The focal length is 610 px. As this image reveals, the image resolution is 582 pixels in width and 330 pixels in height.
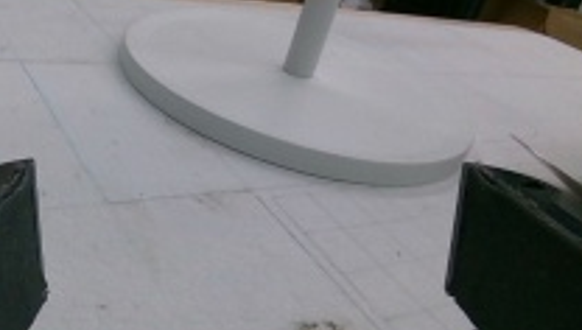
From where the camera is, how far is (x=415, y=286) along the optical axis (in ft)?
0.771

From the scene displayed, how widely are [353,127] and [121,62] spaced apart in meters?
0.132

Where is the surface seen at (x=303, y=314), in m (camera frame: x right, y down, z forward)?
(0.003, 0.049, 0.200)

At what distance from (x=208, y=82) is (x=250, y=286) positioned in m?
0.143

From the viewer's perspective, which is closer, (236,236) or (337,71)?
(236,236)

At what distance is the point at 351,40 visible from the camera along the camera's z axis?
0.511 metres

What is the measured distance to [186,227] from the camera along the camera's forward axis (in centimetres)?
22.0

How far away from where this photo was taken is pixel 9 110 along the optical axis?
0.252 meters

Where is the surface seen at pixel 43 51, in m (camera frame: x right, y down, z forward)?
(-0.135, -0.062, 0.315)

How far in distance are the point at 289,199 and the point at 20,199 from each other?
0.180m

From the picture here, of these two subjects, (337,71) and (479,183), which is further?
(337,71)

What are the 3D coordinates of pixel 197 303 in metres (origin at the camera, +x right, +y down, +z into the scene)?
(-0.030, 0.043, 0.188)

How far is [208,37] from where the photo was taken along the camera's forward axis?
380mm

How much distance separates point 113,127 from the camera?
26.8 centimetres

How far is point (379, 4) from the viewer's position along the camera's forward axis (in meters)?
3.526

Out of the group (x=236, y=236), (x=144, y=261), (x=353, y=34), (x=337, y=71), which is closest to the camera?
(x=144, y=261)

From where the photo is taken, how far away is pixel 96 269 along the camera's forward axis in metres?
0.185

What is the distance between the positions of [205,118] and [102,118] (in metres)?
0.048

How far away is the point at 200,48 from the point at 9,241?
290 mm

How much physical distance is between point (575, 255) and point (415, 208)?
209 millimetres

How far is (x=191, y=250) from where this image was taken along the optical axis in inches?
8.25

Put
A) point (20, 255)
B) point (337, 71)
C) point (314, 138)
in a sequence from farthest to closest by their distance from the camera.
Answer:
point (337, 71) → point (314, 138) → point (20, 255)
